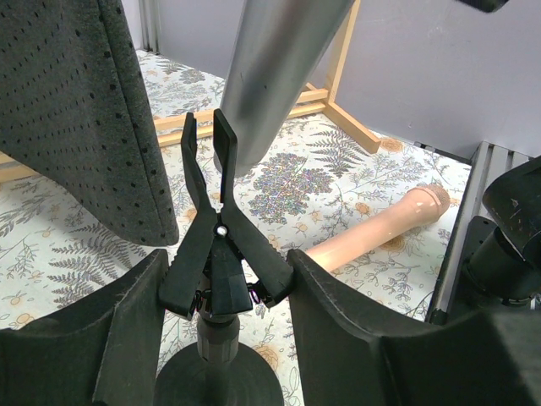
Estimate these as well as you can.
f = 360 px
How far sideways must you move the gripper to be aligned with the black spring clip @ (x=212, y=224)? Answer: Best guess: 7mm left.
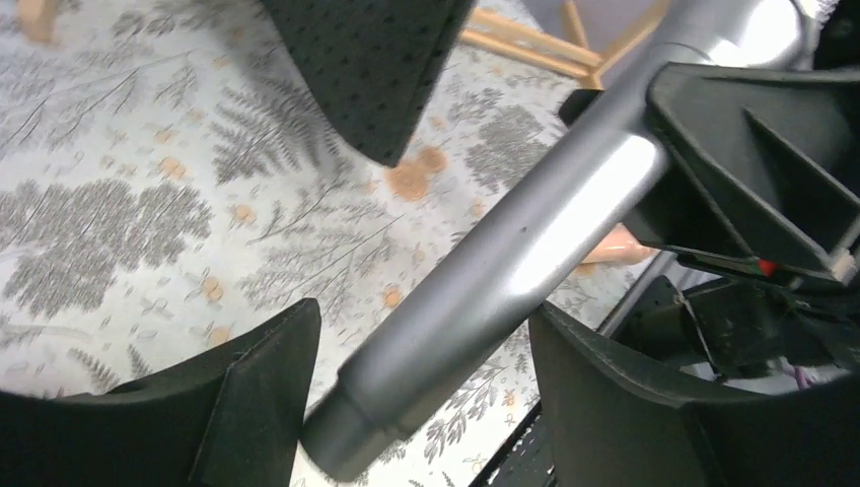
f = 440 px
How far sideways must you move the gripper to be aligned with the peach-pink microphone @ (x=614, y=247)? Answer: Best guess: 200mm right.
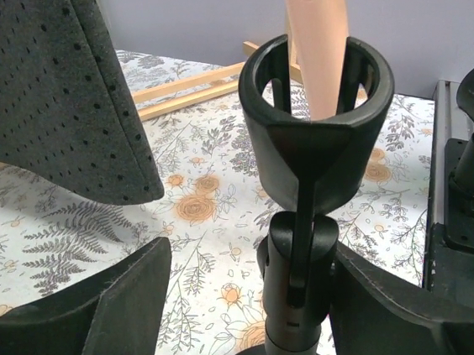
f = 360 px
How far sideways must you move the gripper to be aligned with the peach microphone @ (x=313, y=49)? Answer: Best guess: 38mm right.
